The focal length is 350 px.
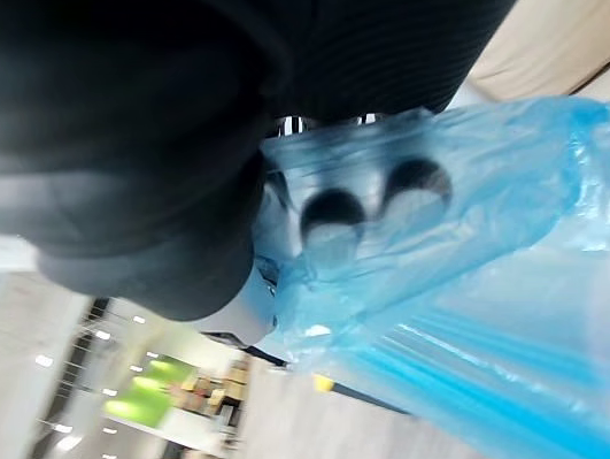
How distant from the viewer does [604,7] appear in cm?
55.5

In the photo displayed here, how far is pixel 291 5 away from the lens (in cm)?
7.1

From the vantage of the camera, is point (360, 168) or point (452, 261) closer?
point (360, 168)

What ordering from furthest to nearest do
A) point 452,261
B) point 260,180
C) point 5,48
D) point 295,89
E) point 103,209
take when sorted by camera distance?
point 452,261 > point 295,89 > point 260,180 > point 103,209 > point 5,48

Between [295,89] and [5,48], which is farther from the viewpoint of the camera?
[295,89]

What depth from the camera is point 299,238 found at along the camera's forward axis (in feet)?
0.502

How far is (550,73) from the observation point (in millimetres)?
682

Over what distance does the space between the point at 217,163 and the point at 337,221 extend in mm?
85

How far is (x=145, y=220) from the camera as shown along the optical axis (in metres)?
0.070

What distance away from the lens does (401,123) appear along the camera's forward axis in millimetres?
140

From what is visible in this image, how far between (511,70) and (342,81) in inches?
30.95

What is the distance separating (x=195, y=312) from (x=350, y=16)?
0.333ft

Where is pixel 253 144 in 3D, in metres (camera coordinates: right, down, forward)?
(-0.011, -0.018, 0.075)

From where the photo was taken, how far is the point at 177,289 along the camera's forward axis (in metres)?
0.097

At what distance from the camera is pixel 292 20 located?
7.5 centimetres

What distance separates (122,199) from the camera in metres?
0.064

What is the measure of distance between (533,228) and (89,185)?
21.1 cm

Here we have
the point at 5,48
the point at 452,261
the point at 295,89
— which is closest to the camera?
the point at 5,48

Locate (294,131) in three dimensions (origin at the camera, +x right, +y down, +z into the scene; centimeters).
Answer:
(-0.4, -3.7, 13.1)

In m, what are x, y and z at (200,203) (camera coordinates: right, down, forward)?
(-0.022, -0.006, 0.074)

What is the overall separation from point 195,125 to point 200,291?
0.192 feet

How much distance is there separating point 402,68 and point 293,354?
0.132m
